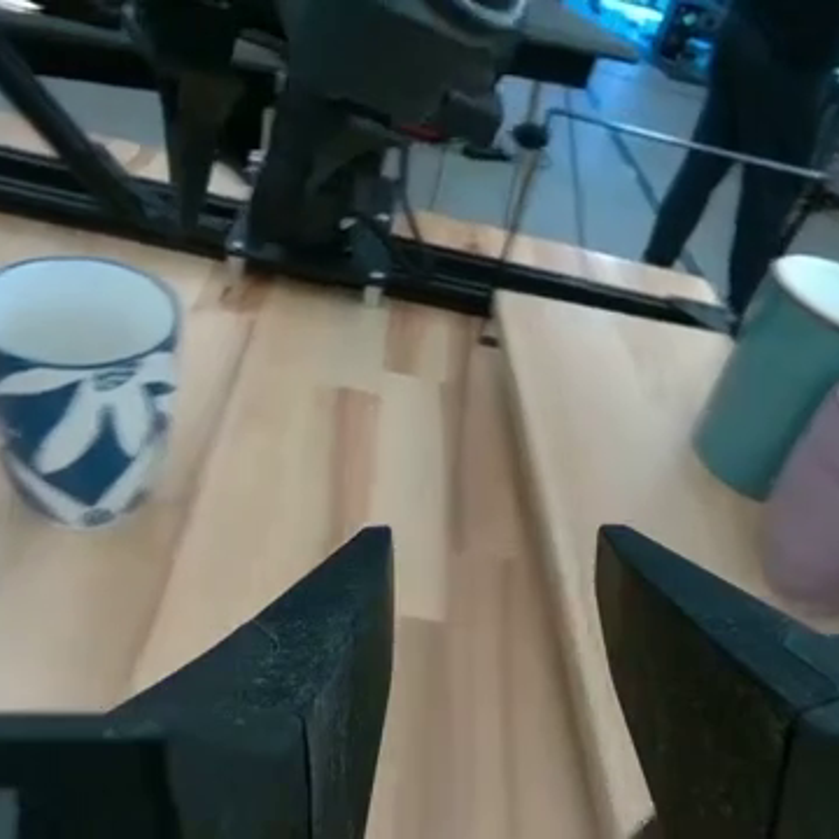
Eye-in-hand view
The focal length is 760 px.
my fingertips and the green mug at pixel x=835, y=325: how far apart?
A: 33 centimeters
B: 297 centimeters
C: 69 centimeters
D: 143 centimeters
A
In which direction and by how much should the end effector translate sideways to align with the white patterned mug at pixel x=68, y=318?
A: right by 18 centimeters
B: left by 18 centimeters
B
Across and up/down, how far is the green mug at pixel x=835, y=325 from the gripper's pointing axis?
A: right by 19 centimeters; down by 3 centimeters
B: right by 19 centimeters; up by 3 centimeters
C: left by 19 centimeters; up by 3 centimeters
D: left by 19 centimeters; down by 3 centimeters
A
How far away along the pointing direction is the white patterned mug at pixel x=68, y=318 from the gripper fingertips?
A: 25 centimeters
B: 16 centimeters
A
